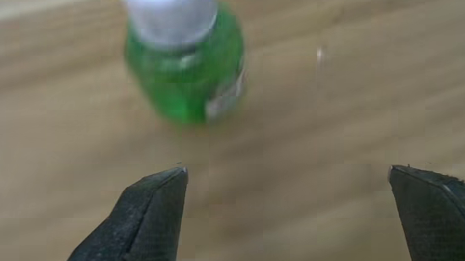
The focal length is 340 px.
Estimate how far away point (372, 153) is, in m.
0.138
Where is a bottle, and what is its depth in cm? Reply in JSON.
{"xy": [184, 45], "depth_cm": 10.6}
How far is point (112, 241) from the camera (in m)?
0.062
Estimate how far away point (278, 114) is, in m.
0.148
